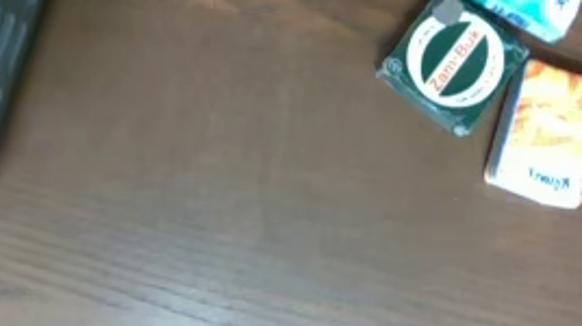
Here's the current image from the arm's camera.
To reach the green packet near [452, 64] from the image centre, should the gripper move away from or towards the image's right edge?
Towards.
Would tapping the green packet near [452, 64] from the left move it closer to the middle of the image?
No.
